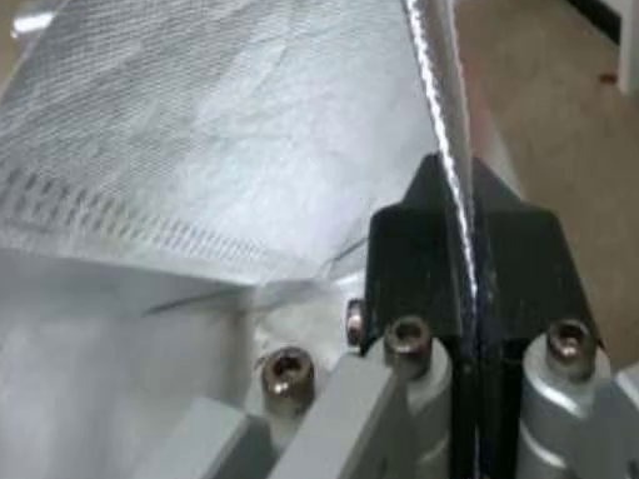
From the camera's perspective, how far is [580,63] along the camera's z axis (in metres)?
1.206

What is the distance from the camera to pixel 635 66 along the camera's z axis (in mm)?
1095

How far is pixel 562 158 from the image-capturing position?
1.048 m

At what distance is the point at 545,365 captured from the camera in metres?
0.088

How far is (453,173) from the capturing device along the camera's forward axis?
0.115 m

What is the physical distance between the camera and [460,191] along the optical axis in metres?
0.115

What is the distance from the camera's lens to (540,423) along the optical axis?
88 millimetres

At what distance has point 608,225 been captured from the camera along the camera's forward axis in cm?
93.4

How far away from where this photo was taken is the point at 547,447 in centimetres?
8.8
